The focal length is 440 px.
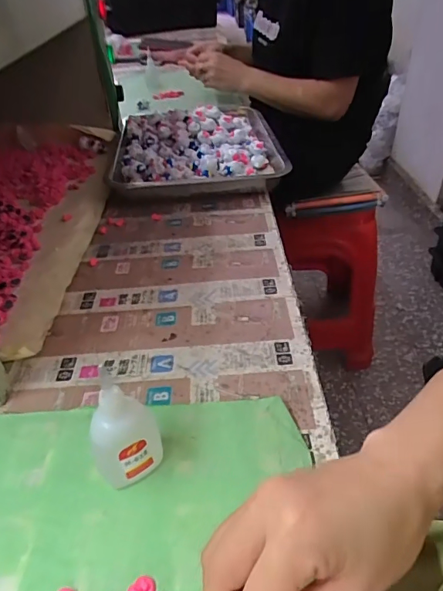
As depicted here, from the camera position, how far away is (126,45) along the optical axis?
1613 mm

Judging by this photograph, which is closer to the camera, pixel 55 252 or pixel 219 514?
pixel 219 514

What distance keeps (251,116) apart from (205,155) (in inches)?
9.66

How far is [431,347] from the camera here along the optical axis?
1.462 metres

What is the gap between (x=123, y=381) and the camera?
0.376 metres

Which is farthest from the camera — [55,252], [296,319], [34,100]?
[34,100]

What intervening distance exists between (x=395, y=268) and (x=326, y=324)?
0.703 meters

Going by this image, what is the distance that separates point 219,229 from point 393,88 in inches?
82.55

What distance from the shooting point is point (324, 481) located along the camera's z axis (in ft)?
0.655

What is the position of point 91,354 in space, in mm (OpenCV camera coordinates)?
(-118, 54, 402)

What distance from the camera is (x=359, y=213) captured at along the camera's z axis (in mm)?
1082

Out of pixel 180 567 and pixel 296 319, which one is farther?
pixel 296 319

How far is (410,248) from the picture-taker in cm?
191.7

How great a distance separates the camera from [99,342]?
1.355 ft

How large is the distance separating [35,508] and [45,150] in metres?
0.670

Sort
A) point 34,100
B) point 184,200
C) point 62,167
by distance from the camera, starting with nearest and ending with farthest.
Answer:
1. point 184,200
2. point 62,167
3. point 34,100

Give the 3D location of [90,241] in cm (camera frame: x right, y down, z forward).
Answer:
(-16.7, -7.0, 56.6)

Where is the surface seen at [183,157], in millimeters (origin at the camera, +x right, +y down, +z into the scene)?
(-63, -227, 728)

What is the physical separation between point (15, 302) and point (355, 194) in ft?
2.836

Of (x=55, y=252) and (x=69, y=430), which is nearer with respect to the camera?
(x=69, y=430)

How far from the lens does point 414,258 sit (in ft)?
6.115

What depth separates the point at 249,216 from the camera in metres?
0.595

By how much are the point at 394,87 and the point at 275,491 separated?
2484 millimetres
